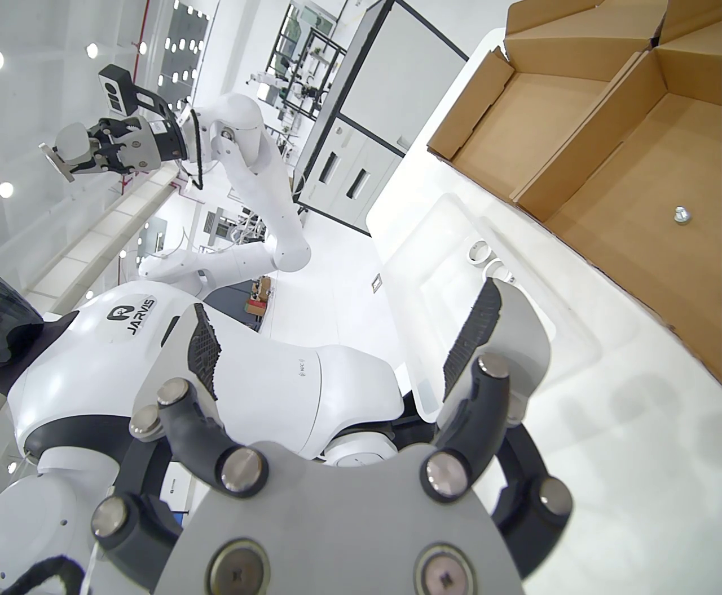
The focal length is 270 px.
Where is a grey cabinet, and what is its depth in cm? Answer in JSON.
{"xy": [351, 163], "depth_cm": 101.7}
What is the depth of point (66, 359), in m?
0.34
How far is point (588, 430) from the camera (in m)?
0.26
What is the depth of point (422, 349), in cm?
43.7
